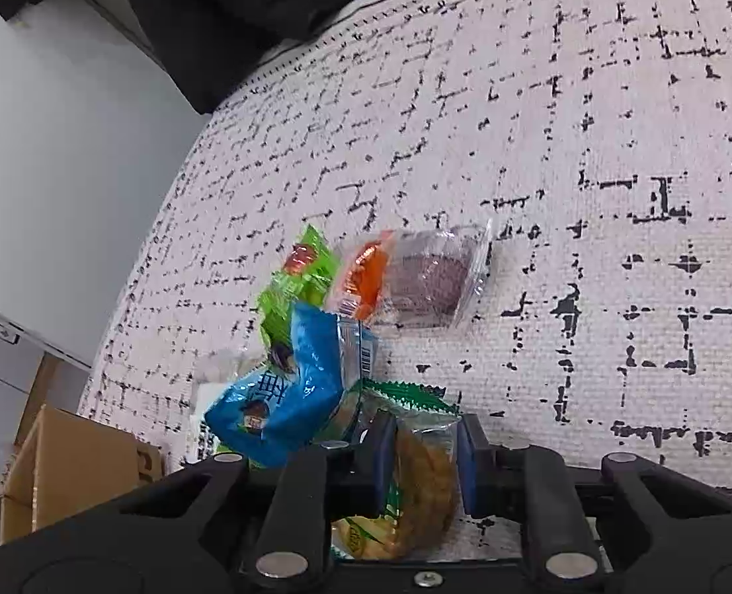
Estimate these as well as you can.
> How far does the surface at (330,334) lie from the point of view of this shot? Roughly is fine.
20 cm
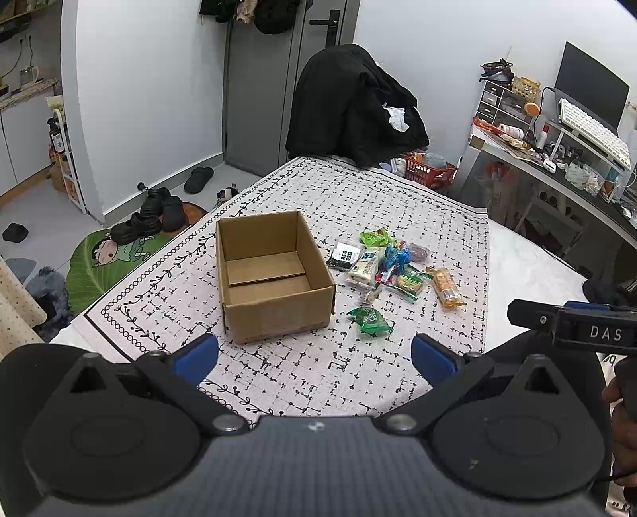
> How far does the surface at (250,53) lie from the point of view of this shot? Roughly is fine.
131 cm
